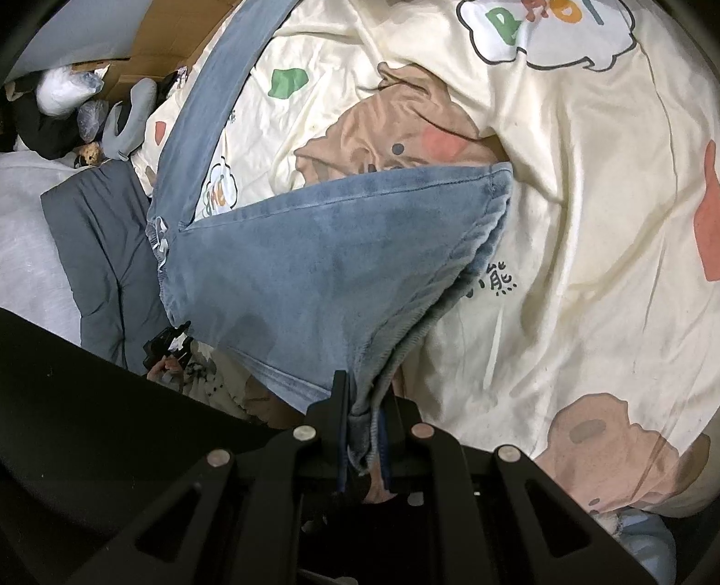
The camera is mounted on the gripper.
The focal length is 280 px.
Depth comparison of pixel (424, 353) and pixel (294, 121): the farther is pixel (294, 121).
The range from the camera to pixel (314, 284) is 0.30 meters.
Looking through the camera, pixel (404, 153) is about 0.20 meters away.
